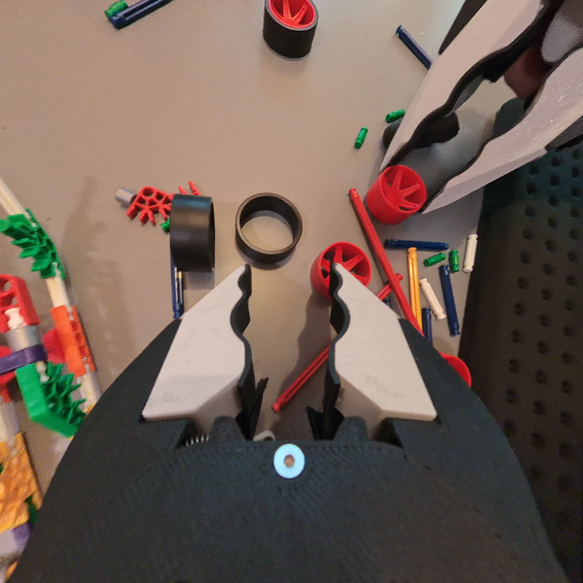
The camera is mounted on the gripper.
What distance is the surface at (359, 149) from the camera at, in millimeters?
about 204 mm
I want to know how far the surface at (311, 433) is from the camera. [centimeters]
about 15.5 cm
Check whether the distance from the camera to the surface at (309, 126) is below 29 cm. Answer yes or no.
yes
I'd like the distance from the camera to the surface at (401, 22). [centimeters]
about 24.3 cm
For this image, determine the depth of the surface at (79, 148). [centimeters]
about 15.6 cm
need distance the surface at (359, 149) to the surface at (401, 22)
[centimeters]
about 16.2 cm
